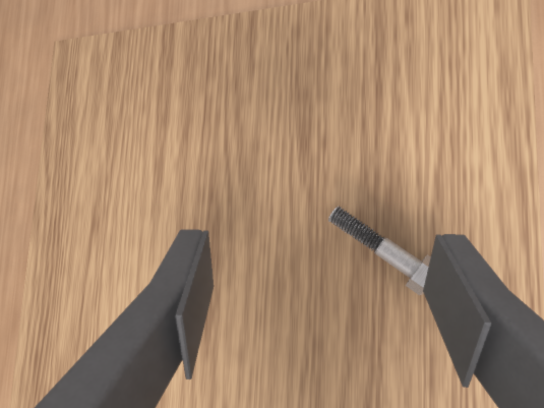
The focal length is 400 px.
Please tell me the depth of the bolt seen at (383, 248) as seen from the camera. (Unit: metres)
Approximately 0.231 m.
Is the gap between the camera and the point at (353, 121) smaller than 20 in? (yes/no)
yes
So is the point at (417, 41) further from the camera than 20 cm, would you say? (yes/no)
yes
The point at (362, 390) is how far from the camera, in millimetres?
Approximately 241 mm.
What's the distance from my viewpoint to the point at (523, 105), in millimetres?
Its depth is about 229 mm.
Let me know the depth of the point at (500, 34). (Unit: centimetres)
About 23.7 cm from the camera.
